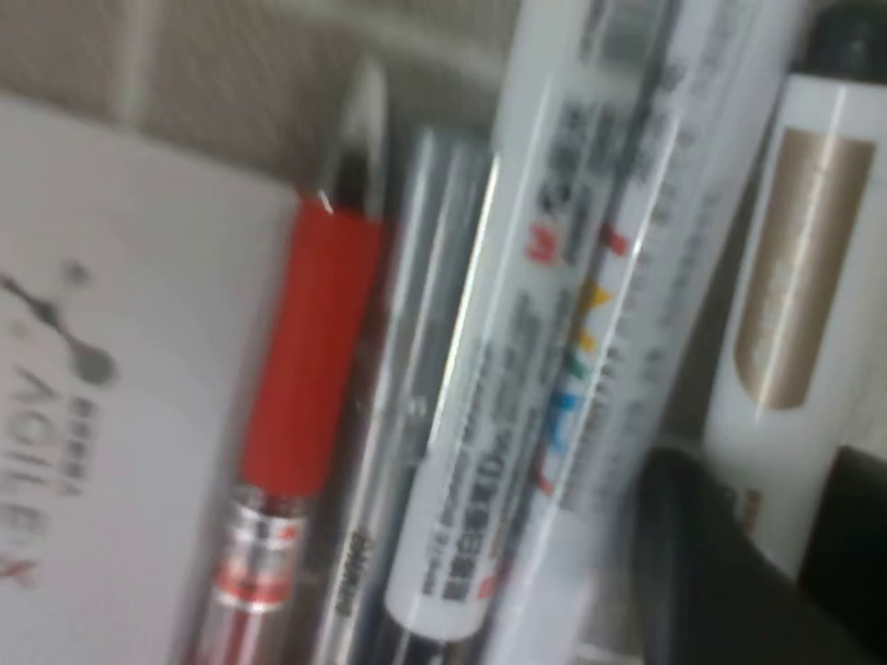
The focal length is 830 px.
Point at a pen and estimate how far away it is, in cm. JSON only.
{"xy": [337, 232], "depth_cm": 11.2}
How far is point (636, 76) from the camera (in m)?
0.103
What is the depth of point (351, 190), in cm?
11.4
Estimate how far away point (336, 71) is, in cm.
11.1
